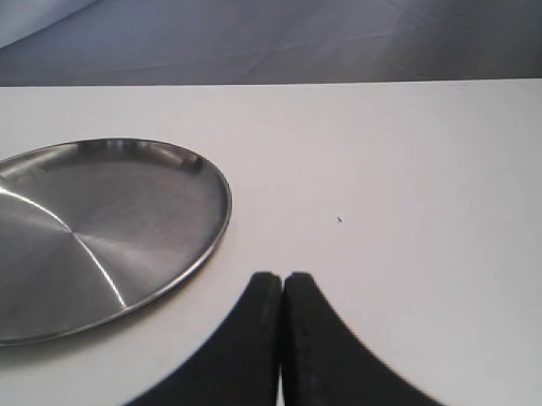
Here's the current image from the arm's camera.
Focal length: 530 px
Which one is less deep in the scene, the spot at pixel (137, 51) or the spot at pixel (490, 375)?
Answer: The spot at pixel (490, 375) is closer to the camera.
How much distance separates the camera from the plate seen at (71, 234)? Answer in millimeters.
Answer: Around 413 mm.
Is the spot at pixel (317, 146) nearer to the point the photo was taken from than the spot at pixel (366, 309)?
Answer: no
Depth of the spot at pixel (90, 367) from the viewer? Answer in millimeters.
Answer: Depth: 311 mm.
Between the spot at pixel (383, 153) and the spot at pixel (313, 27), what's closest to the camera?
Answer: That's the spot at pixel (383, 153).
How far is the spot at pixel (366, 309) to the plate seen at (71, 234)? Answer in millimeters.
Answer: 231 mm
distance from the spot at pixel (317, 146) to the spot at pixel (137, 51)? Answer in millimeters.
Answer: The distance is about 548 mm.
